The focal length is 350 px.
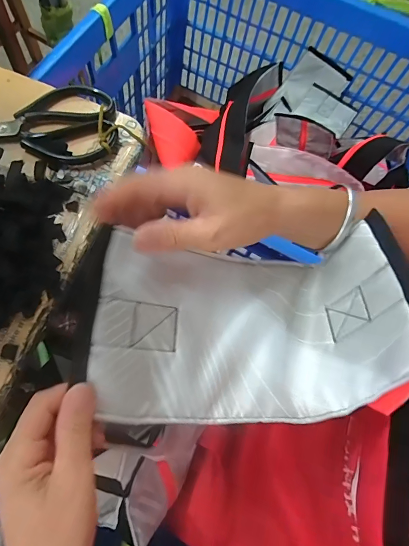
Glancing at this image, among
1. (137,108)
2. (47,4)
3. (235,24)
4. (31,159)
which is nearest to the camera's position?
(31,159)

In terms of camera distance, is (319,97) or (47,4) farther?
(319,97)

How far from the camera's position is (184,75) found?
3.478ft

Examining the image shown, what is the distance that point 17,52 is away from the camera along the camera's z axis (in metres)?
0.917

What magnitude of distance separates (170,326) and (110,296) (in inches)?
2.11

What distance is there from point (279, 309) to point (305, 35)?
804 mm

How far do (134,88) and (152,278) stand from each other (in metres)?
0.824

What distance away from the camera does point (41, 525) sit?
19.1 cm

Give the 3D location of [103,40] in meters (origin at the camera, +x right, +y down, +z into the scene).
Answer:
(-0.212, -0.488, 0.687)

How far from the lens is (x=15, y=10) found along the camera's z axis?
104.8 centimetres

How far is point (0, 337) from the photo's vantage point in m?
0.295

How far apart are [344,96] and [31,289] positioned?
3.000 ft

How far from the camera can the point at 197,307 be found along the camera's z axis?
282mm

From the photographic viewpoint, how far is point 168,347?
264 mm

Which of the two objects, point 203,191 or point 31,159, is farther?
point 31,159

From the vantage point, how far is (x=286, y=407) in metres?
0.271

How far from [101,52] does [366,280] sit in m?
0.741

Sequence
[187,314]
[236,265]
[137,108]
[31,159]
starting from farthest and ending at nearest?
1. [137,108]
2. [31,159]
3. [236,265]
4. [187,314]

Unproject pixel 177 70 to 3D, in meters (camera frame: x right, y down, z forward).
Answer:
(-0.086, -0.628, 1.040)

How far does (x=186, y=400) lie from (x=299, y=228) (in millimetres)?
159

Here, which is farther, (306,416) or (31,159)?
(31,159)

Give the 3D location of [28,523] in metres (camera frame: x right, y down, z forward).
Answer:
(-0.098, 0.138, 0.191)

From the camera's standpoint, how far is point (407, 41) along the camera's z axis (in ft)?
2.529
